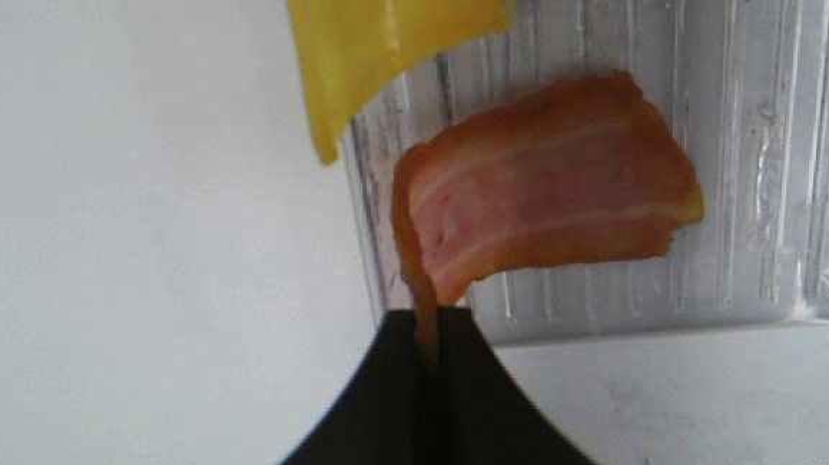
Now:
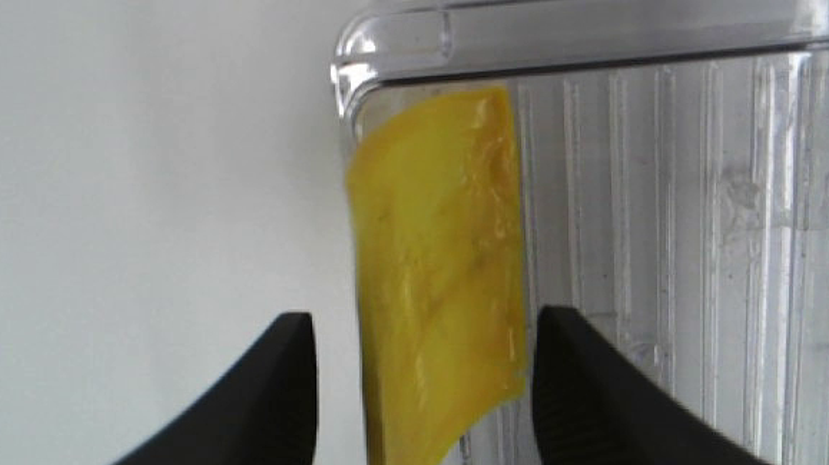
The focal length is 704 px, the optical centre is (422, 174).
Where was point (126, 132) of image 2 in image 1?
out of view
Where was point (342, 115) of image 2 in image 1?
out of view
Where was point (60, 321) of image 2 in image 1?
out of view
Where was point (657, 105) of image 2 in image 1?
out of view
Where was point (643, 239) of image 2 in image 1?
out of view
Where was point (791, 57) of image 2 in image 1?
out of view
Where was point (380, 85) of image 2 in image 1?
out of view
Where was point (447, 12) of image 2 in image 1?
out of view
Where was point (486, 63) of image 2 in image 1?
out of view
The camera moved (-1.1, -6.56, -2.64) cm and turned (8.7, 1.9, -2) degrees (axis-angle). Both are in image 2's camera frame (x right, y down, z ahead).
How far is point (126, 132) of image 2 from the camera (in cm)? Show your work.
Same point in image 1: out of view, so can't triangulate
Depth ≈ 17.5 cm
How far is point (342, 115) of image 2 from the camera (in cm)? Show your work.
Same point in image 1: out of view, so can't triangulate
Depth ≈ 17.4 cm
